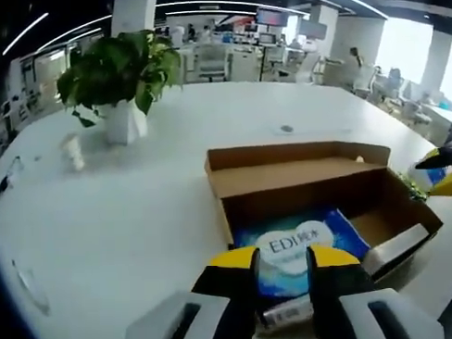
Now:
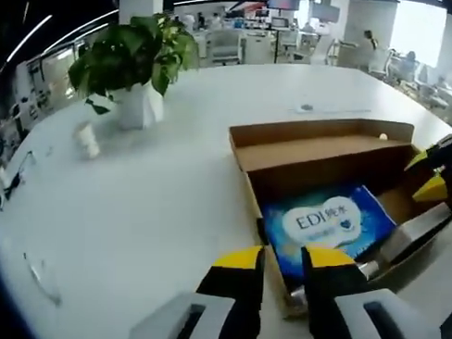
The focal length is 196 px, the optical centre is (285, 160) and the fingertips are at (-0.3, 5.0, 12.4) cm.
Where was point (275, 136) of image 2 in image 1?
[251, 159]
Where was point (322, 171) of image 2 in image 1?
[296, 196]
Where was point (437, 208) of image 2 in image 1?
[412, 230]
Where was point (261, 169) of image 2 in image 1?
[235, 195]
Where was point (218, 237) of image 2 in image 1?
[191, 257]
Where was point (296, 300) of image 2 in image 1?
[268, 320]
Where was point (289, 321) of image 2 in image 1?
out of view
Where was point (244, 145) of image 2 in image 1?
[220, 169]
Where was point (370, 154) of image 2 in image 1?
[345, 178]
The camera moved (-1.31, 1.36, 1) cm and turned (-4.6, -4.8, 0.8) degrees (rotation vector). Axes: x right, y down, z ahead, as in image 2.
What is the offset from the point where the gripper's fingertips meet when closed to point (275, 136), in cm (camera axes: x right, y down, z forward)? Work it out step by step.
Match in image 1: (251, 159)
Lens distortion: small
With the camera's turn undone = (251, 159) rotated by (4.6, 4.8, -0.8) degrees = (268, 144)
Shift in y = 144 - 136 = 8 px, too small to triangulate
Depth by eye ≈ 37.2 cm
Right of the camera = (x - centre x) · depth / focal length = (275 - 285) · 37.2 / 196 = -1.9 cm
Down from the camera = (y - centre y) · depth / focal length = (136 - 160) · 37.2 / 196 = -4.6 cm
Offset = (right, down, depth) - fingertips = (-1.9, -4.6, 37.2) - (-0.3, 5.0, 12.4) = (-1.6, -9.6, 24.8) cm
If I closed now, would that point be between the fingertips? no
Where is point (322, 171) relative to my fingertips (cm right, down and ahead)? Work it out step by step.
Match in image 1: (296, 196)
Lens distortion: too large to triangulate
Depth by eye ≈ 25.2 cm
Right of the camera ≈ 4.9 cm
Down from the camera ≈ 1.5 cm
Offset = (right, down, depth) - fingertips = (4.9, 1.5, 25.2) - (-0.3, 5.0, 12.4) = (5.2, -3.5, 12.8) cm
If I closed now, would that point be between the fingertips? no
